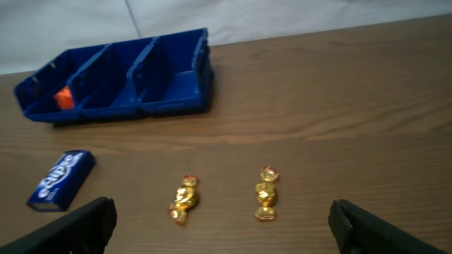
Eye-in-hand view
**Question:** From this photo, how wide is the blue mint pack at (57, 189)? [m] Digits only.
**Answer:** 0.043

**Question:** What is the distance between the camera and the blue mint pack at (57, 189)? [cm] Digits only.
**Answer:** 26.3

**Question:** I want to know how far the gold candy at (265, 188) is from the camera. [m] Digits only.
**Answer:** 0.235

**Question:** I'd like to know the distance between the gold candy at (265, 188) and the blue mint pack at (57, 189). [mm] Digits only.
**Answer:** 235

